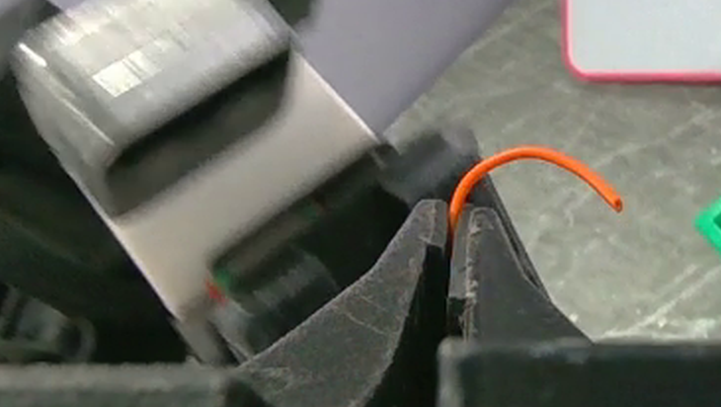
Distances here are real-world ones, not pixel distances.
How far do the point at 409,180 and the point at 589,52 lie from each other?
55.6cm

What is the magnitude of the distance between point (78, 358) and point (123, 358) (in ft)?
0.044

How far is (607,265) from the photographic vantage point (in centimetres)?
61.4

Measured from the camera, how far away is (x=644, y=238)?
0.606m

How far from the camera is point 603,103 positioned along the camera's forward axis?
2.295 ft

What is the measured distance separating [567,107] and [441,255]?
0.633 metres

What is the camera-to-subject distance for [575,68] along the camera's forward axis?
0.716 meters

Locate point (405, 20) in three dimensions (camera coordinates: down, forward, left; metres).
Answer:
(-0.178, 0.825, -0.046)

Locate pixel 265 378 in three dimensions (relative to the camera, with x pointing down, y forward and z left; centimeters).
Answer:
(1.5, 7.8, 0.8)

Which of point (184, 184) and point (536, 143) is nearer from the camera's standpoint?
point (184, 184)

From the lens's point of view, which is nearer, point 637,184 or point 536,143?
point 637,184

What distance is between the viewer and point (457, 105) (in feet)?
2.646

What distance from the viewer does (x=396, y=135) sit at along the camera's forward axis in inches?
33.21

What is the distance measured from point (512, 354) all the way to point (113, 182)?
0.450 feet

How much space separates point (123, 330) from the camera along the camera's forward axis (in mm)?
288

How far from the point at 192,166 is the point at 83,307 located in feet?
0.393

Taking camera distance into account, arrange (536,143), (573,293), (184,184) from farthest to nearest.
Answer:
(536,143)
(573,293)
(184,184)

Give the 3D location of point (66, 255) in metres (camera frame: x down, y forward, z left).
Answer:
(0.013, 0.243, 0.076)

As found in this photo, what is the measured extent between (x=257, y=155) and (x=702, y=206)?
0.488 metres

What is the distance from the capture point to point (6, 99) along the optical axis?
0.719ft

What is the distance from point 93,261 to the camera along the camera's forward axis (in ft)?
0.804

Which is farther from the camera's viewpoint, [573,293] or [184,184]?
[573,293]

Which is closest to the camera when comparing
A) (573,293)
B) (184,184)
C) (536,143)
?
(184,184)
